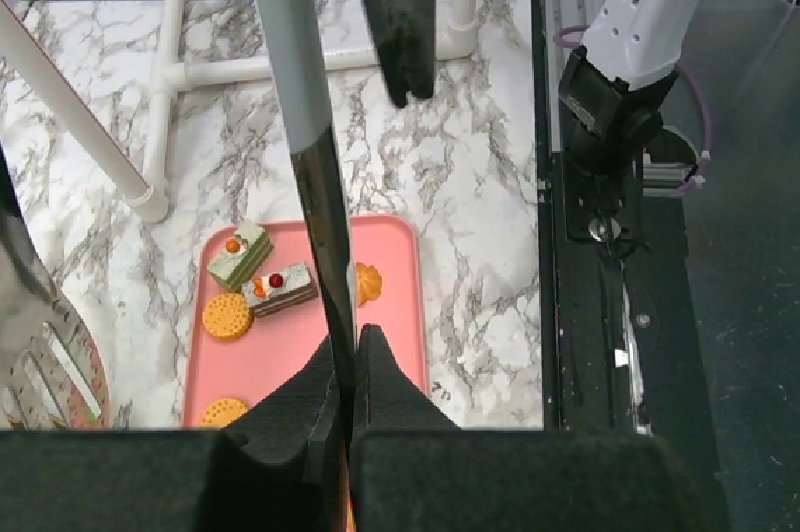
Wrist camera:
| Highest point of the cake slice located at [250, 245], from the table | 1.9 inches |
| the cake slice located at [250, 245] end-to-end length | 2.6 inches |
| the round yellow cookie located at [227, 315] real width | 1.8 inches |
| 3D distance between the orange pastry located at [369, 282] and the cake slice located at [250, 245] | 4.7 inches |
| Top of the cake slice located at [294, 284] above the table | 1.8 inches |
